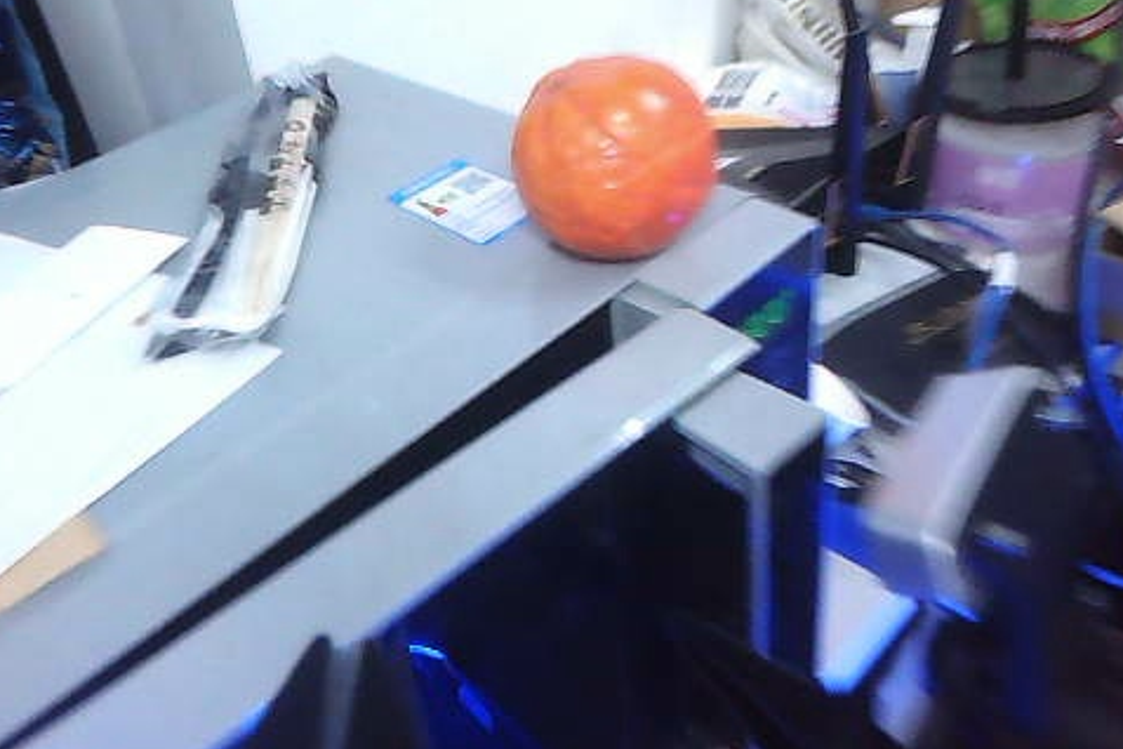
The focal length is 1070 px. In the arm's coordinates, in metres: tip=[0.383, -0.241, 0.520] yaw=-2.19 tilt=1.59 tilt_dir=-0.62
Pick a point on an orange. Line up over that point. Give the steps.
Orange: at (615, 154)
Where the gripper would land: below the image
Offset right in the image ≈ 0.049 m
Offset up in the image ≈ 0.271 m
Image right, in the arm's axes = (cos(yaw), sin(yaw)) = (cos(-2.19), sin(-2.19)) = (-0.580, -0.814)
Image up, in the arm's axes = (-sin(yaw), cos(yaw)) = (0.814, -0.580)
Move = offset right * image right + offset up * image up = 0.049 * (-0.580, -0.814) + 0.271 * (0.814, -0.580) = (0.192, -0.197) m
New position = tip + move = (0.383, -0.241) + (0.192, -0.197) = (0.575, -0.438) m
Length of the move = sqrt(0.192^2 + (-0.197)^2) = 0.275 m
Lined up already (within 0.02 m)? 0.275 >= 0.02, so no
